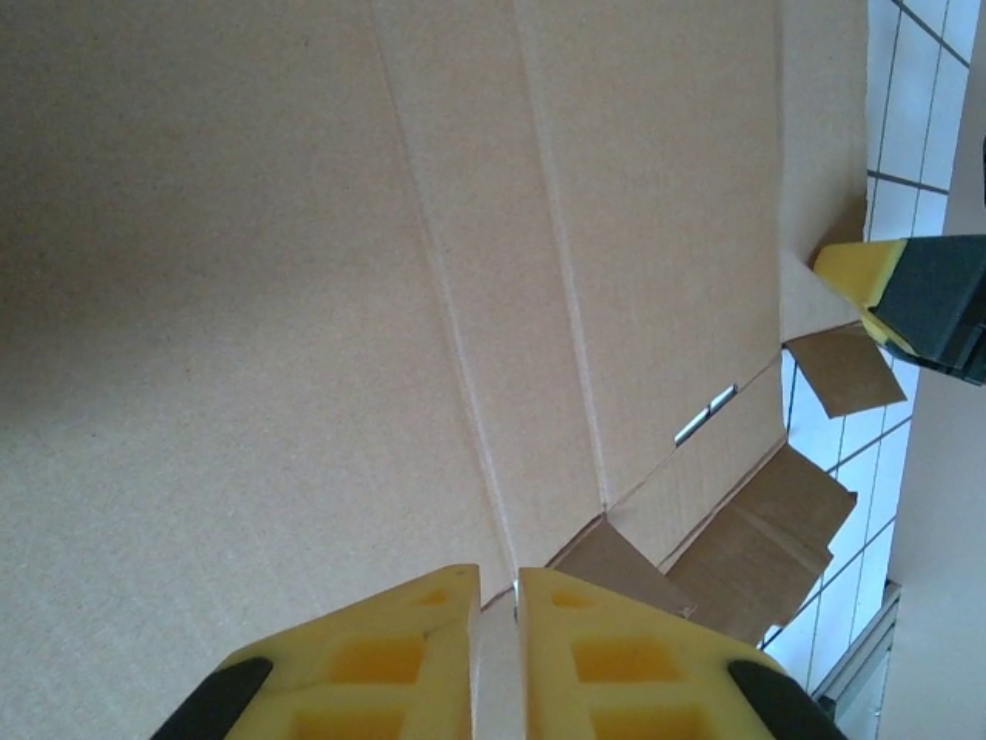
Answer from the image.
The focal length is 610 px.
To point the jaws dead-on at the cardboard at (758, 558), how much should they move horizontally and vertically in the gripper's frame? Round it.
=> 0.13 meters to the right, 0.14 meters down
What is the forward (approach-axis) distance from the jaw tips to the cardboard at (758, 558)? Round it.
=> 0.16 meters
